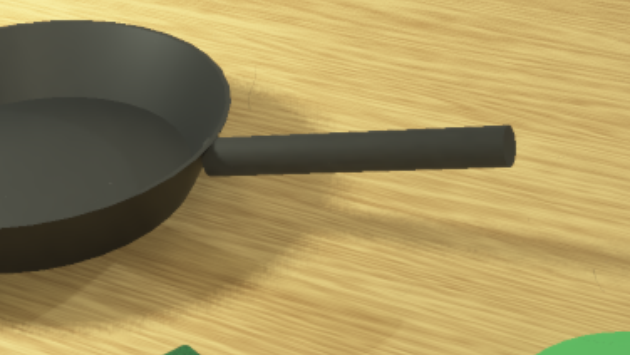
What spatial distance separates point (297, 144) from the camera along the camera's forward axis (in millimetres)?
895

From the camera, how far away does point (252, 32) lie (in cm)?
112.7

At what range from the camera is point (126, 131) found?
101.5cm

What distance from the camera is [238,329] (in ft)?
2.776

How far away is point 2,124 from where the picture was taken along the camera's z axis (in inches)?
40.61

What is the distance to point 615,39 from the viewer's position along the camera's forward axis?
3.567 feet

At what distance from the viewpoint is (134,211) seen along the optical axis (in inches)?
35.02

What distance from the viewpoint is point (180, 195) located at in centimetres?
92.5
